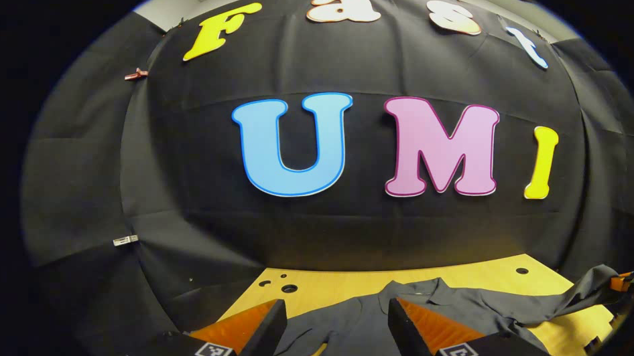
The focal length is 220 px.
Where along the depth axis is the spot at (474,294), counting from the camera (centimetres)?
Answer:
37.1 cm
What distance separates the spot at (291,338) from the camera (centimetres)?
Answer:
34.0 cm
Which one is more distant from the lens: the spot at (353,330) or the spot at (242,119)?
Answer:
the spot at (242,119)
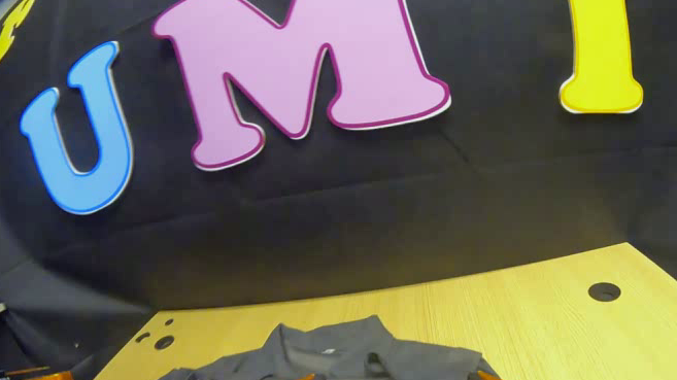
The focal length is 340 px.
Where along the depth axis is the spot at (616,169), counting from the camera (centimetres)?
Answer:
39.9 cm
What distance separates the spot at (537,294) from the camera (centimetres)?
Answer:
42.1 cm
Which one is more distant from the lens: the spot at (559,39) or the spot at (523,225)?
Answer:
the spot at (523,225)
